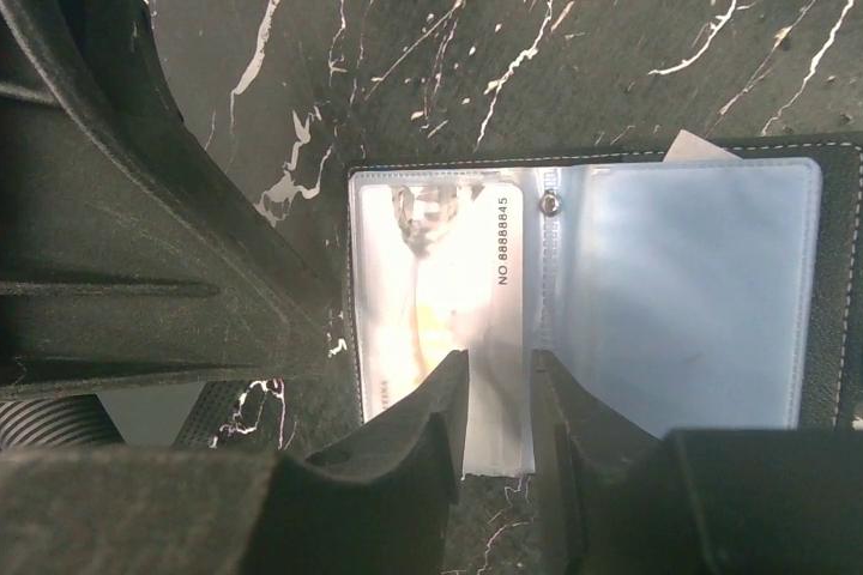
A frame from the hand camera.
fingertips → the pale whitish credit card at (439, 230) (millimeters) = 43
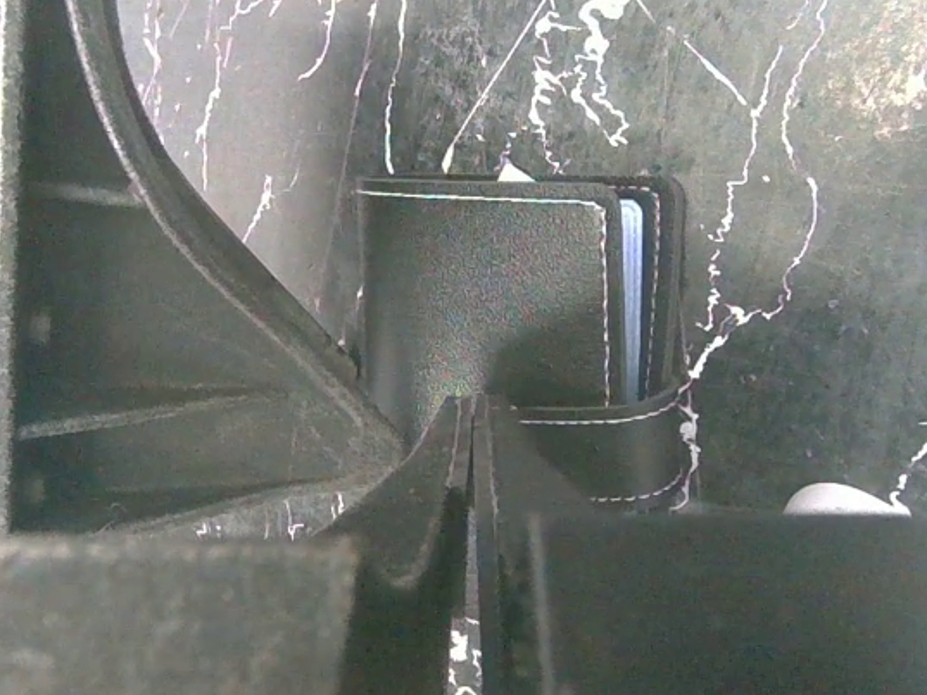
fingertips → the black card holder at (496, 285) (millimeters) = 25
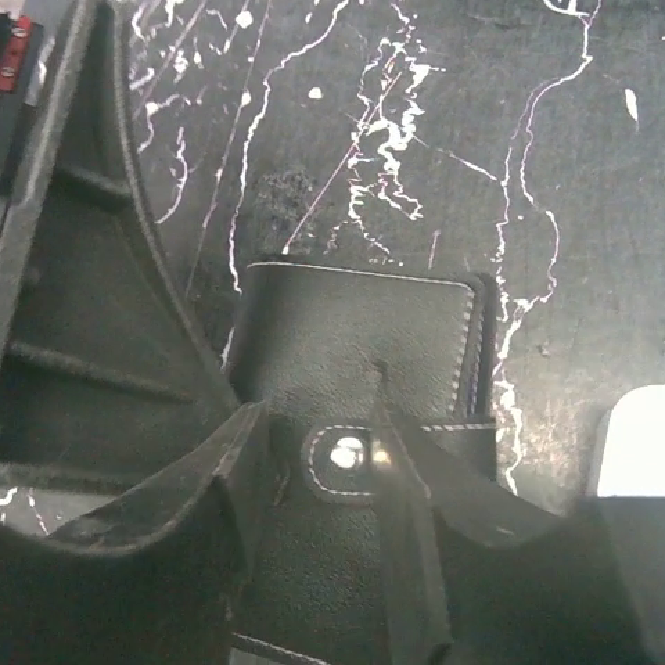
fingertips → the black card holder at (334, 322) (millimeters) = 28
